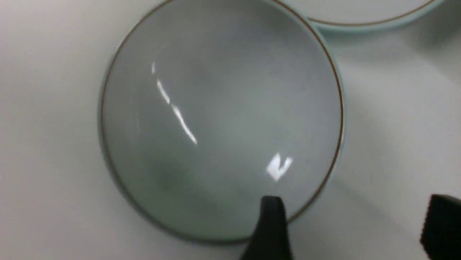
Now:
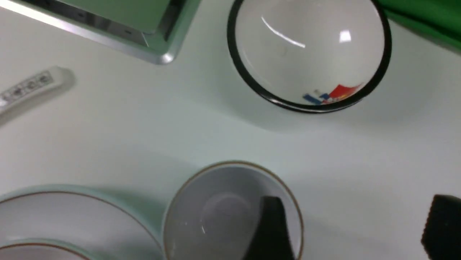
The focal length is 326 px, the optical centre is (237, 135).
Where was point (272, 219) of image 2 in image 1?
on the gripper
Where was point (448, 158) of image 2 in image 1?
out of view
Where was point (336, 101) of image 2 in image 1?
out of view
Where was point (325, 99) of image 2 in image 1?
out of view
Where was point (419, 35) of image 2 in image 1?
out of view
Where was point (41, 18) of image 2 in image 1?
out of view
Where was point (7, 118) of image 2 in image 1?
out of view
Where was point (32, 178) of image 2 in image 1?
out of view
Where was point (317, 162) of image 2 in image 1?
out of view
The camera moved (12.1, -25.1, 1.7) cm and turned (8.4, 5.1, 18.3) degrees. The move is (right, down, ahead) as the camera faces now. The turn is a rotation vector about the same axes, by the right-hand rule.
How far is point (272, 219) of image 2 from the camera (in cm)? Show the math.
Match in image 1: it moves with the camera, so can't triangulate
Depth by eye ≈ 9.7 cm
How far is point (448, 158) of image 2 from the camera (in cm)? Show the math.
Match in image 1: out of view, so can't triangulate
Depth by eye ≈ 26.6 cm
